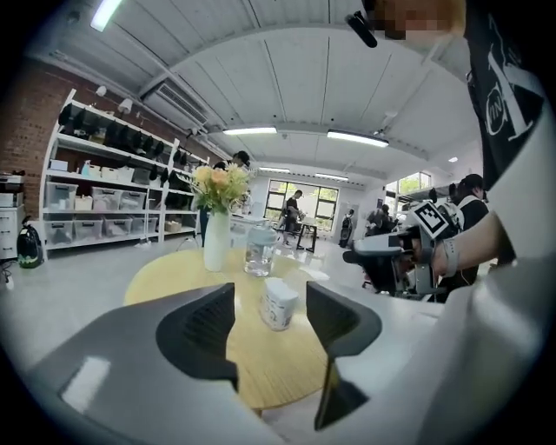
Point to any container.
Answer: (279, 304)
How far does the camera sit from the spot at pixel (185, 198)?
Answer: 2.55 meters
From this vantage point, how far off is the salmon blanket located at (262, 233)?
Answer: I can't find the salmon blanket in this picture.
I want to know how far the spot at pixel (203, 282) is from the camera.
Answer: 0.28 meters
